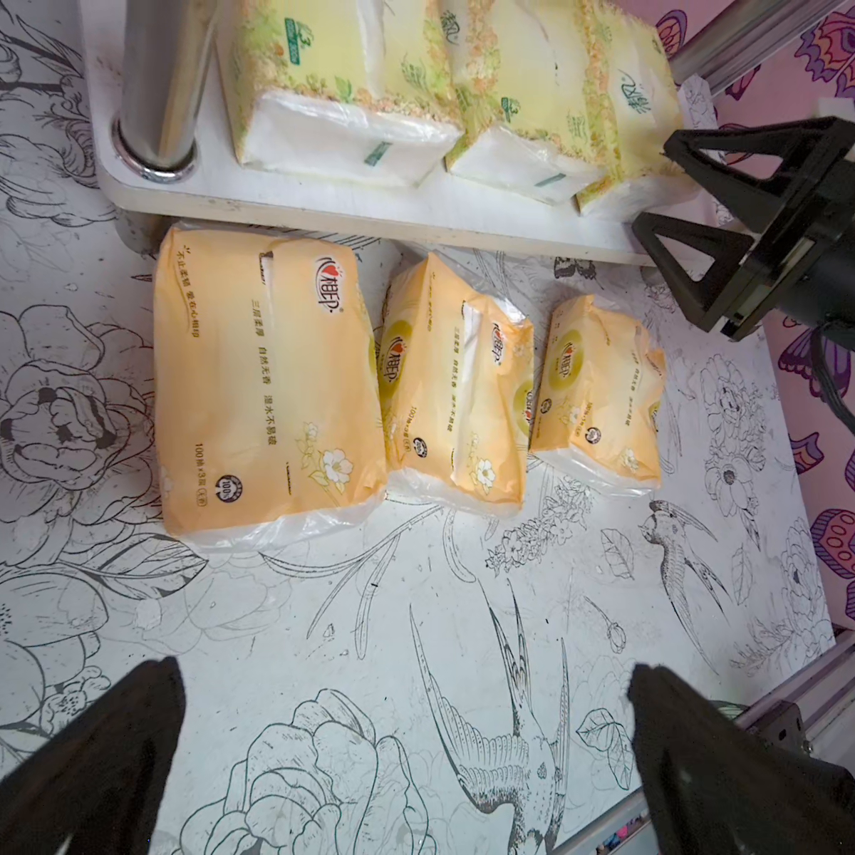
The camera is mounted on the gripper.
Input: How far in the gripper's pointing direction does the pale yellow-green tissue pack at (342, 105) lie beyond the fingertips in millimeters?
Output: 156
Input: is the pale yellow-green tissue pack at (342, 105) on the gripper's right side
Write 1 for yes and 0 for no.
Output: 0
Input: How much up-down offset separates the pale yellow-green tissue pack at (342, 105) from the TCP's approach line in the tool frame in millimeters? Use signs: + is down.
Output: -106
